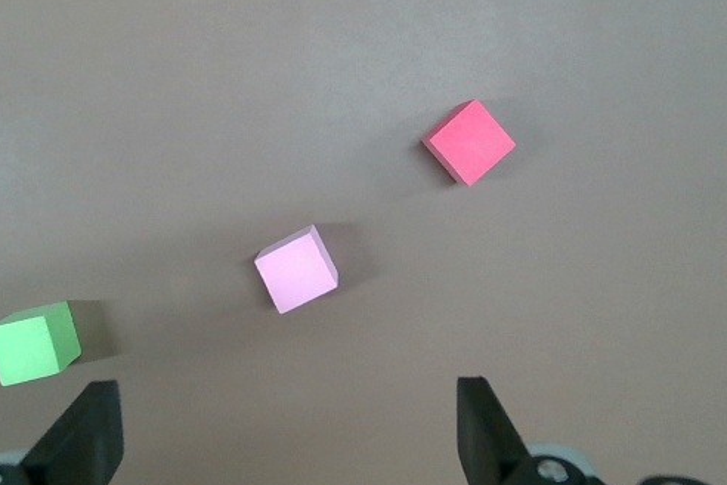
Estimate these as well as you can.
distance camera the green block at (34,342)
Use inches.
~21.9 in
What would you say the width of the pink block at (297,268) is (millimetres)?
~68 mm
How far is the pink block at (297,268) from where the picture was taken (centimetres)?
~55.5 cm
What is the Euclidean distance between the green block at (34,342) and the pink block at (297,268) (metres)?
~0.268 m
